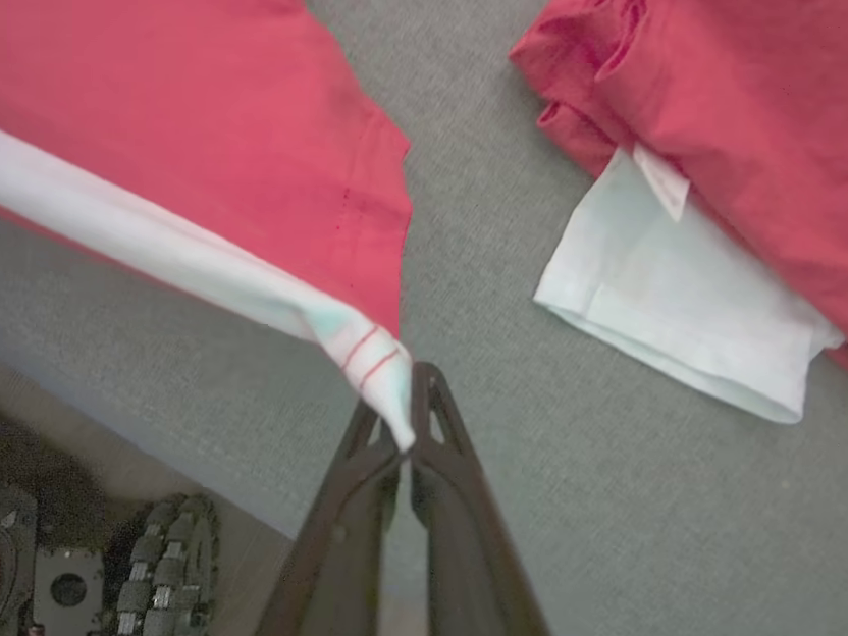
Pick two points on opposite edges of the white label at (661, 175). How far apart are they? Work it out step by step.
Physical size ≈ 3.0 cm
Opposite edges: (638, 144), (684, 206)
Size in the image = sqrt((684 - 638)^2 + (206 - 144)^2) = 77 px
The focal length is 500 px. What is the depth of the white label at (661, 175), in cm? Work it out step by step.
Depth = focal length * physical size / size in the image = 500 * 3.0 / 77 = 19.5 cm
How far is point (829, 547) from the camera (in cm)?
24.8
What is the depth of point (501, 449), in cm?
21.7
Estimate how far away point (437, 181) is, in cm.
20.7
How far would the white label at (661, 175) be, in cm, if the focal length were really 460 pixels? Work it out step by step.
Depth = focal length * physical size / size in the image = 460 * 3.0 / 77 = 17.9 cm
